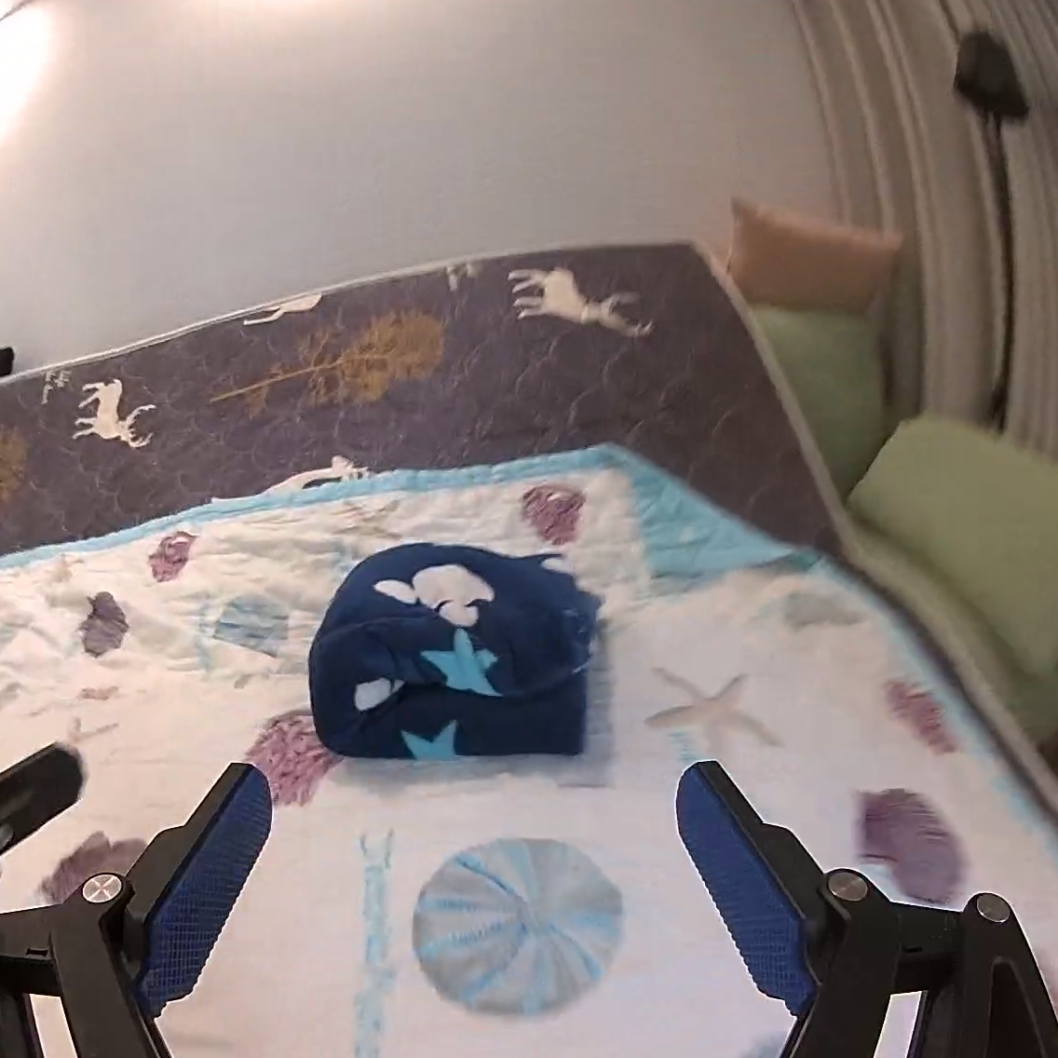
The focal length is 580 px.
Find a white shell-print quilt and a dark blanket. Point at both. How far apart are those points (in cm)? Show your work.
White shell-print quilt: at (381, 1007), depth: about 21.4 cm
Dark blanket: at (443, 654), depth: about 35.0 cm
Offset across the image: about 15.5 cm
Depth offset = 35.0 - 21.4 = 13.6 cm
Distance = sqrt(offset across the image^2 + depth offset^2) = sqrt(15.5^2 + 13.6^2) = 20.6 cm
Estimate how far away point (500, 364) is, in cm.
88.7
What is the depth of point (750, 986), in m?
0.20
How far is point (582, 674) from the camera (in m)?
0.37
